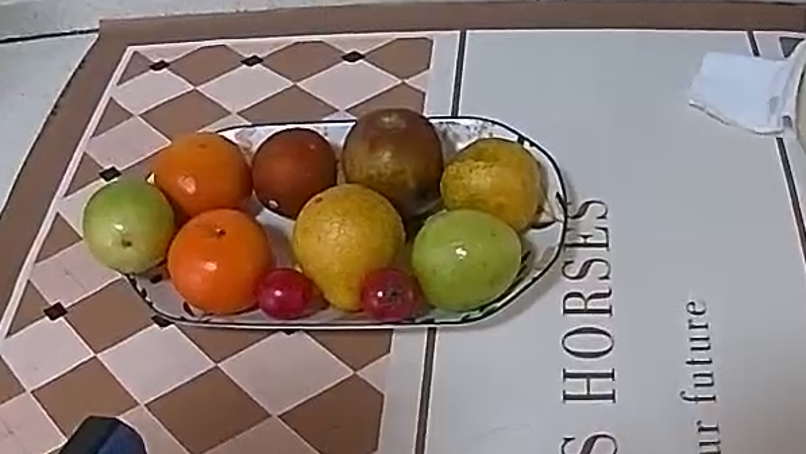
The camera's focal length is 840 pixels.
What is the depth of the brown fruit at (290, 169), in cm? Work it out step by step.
Actual size: about 5.3 cm
Endpoints: (258, 196), (326, 140)
Size in the image = sqrt((326 - 258)^2 + (196 - 140)^2) = 88 px
Depth = focal length * actual size / size in the image = 840 * 5.3 / 88 = 50.6 cm
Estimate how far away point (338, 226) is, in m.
0.440
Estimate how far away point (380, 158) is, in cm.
47.5
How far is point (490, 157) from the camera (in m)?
0.463
